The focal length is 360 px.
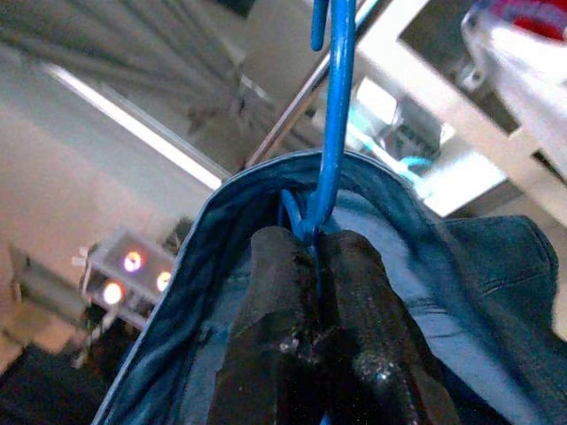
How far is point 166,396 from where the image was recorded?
0.184m

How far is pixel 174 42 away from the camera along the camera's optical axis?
1138mm

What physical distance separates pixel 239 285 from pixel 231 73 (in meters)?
1.085

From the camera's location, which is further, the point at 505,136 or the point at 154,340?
the point at 505,136

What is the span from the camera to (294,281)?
0.068 m

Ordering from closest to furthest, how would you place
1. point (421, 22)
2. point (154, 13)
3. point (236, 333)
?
point (236, 333)
point (421, 22)
point (154, 13)

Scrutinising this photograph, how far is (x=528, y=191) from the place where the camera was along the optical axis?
0.811 meters

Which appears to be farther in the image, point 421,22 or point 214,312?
point 421,22

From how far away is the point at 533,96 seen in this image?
0.323 metres

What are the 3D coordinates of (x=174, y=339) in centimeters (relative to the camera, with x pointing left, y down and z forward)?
(5.5, 6.7, 17.9)

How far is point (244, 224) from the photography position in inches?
7.43

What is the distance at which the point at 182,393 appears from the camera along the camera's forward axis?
7.30 inches

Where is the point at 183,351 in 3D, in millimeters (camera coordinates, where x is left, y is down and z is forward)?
(50, 73, 181)

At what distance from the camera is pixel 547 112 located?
32.2 centimetres

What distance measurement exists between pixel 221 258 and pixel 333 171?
124 millimetres

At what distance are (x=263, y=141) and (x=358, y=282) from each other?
39.3cm

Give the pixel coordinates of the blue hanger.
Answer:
(336, 133)
